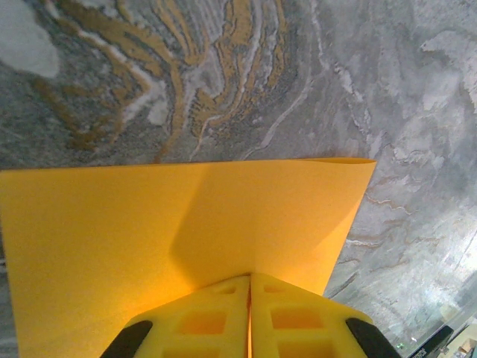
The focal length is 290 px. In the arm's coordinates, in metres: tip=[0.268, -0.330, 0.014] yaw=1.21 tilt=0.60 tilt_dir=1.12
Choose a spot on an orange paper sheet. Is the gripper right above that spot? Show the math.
Orange paper sheet: at (106, 244)
Spot straight below the gripper: (246, 289)
Offset right in the picture ≈ -0.035 m
Offset up in the picture ≈ 0.035 m
Picture right, in the arm's axes = (cos(yaw), sin(yaw)) = (cos(1.21), sin(1.21)) = (0.353, 0.936)
Picture up, in the arm's axes = (-sin(yaw), cos(yaw)) = (-0.936, 0.353)
Move = offset right × picture right + offset up × picture up = -0.035 × (0.353, 0.936) + 0.035 × (-0.936, 0.353) = (-0.045, -0.020) m
New position = tip + move = (0.268, -0.330) + (-0.045, -0.020) = (0.223, -0.350) m
Length of the move = √((-0.045)² + (-0.020)²) = 0.049 m
Lined up (within 0.02 m)? 0.049 ≥ 0.02, so no
